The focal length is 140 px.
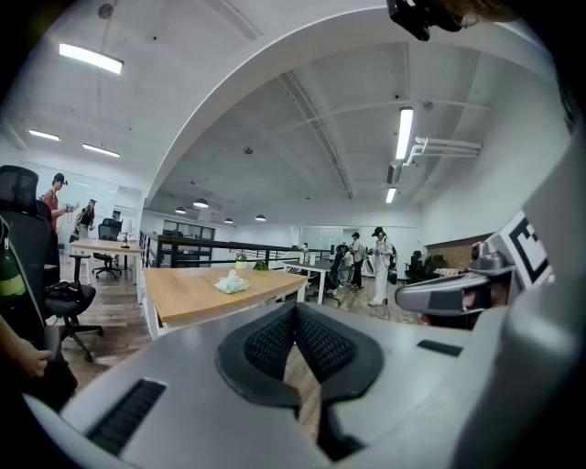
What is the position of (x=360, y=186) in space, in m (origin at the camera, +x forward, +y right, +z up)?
(4.766, 2.586, 1.799)

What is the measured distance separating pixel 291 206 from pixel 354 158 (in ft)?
11.680

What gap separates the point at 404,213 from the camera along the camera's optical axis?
15.440ft

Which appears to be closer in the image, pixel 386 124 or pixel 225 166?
pixel 386 124

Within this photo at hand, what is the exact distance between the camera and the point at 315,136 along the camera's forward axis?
9.027 ft

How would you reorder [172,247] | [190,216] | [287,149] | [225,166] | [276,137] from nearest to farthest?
[172,247] < [276,137] < [287,149] < [225,166] < [190,216]

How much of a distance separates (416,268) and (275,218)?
5.986 metres

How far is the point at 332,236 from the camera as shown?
5894 mm

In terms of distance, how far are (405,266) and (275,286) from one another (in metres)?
5.828

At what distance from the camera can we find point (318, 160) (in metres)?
3.623

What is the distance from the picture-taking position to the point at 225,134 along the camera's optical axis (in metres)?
2.764

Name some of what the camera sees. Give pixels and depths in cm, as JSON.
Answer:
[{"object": "pack", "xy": [233, 286], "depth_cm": 69.1}]

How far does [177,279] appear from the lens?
713mm

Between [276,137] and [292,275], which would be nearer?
[292,275]

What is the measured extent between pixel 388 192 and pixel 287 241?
13.984 ft

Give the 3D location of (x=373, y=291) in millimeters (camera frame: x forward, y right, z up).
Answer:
(3323, 2231, -1581)

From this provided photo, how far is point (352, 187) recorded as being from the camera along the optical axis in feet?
15.613

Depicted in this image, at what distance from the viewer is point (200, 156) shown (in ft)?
11.511
